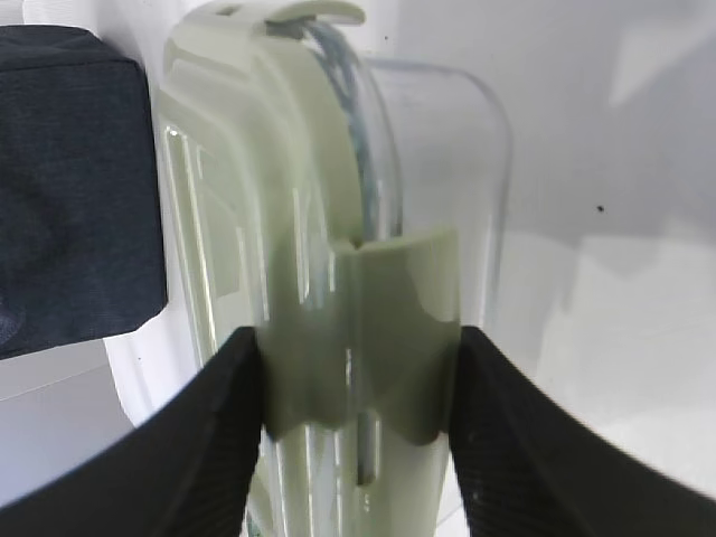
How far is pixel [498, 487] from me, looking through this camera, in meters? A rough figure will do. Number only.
0.08
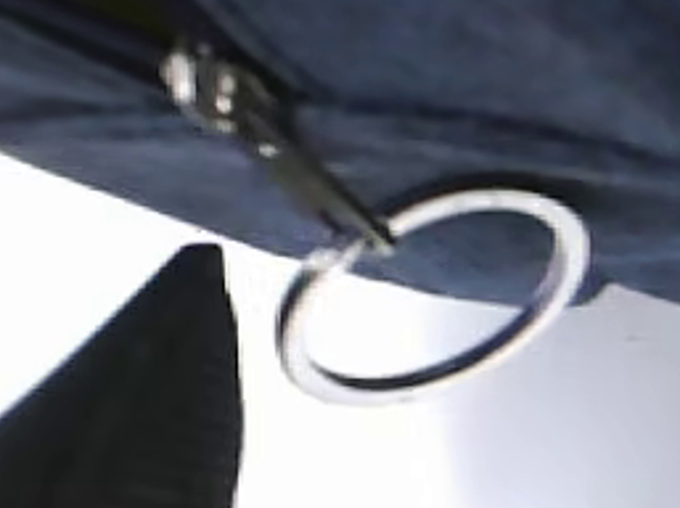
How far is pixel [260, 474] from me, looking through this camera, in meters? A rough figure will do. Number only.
0.25
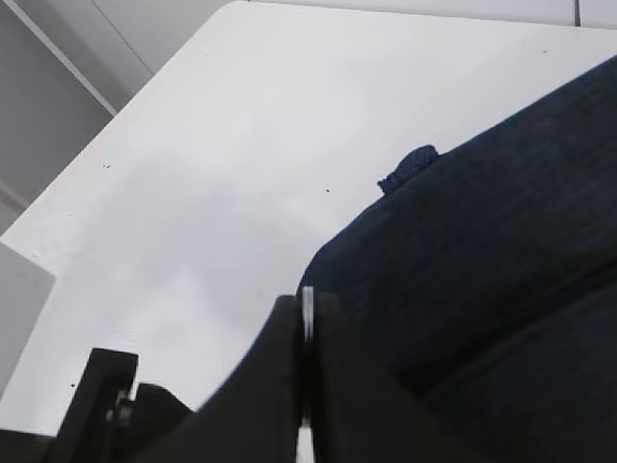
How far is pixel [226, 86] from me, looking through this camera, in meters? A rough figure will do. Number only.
0.59
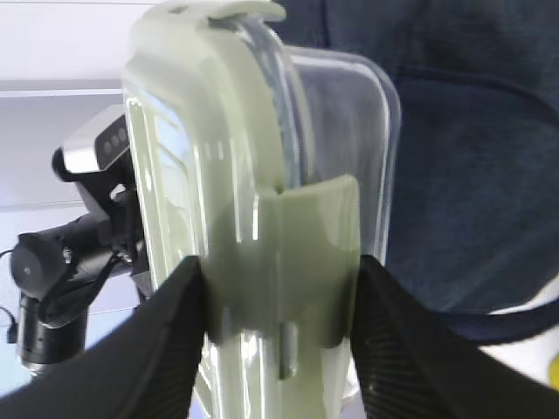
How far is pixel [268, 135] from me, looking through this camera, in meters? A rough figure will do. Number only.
0.09
